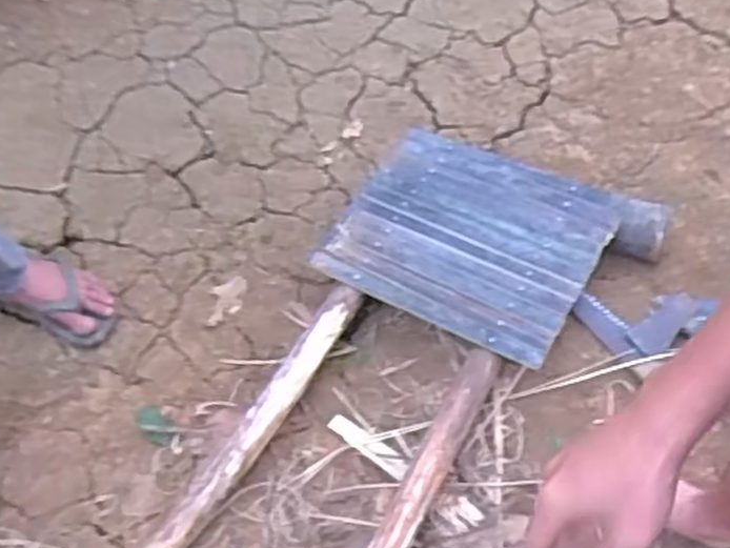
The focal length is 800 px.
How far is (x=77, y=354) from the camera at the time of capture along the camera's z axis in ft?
4.33

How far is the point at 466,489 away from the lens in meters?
1.20

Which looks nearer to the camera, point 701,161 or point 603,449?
point 603,449

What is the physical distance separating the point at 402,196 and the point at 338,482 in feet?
1.63

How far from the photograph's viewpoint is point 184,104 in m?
1.62

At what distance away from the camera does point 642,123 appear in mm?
1520

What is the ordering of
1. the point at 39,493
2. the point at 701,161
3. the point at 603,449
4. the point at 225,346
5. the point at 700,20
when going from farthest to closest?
the point at 700,20
the point at 701,161
the point at 225,346
the point at 39,493
the point at 603,449

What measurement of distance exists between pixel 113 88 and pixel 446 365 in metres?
0.92

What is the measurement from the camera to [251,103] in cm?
161.0

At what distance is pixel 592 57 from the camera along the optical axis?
1.64m

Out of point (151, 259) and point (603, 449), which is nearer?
point (603, 449)

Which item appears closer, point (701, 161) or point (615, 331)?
point (615, 331)

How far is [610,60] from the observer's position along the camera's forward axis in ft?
5.34

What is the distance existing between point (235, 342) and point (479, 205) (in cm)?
47.4

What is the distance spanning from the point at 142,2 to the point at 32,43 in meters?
0.25

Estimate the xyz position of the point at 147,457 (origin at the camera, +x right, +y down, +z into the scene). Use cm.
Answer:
(-33.7, 28.4, 123.9)

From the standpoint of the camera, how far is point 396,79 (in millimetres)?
1631

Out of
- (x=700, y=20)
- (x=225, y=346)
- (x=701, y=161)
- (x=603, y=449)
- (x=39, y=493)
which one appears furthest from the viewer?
(x=700, y=20)

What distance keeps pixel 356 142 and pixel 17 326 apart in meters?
0.70

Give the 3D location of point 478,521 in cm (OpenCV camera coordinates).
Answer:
(16.7, 36.4, 117.0)

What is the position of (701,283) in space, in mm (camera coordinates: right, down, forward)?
(569, 16, 1345)

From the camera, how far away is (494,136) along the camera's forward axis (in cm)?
154.0

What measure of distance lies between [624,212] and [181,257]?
2.534 ft
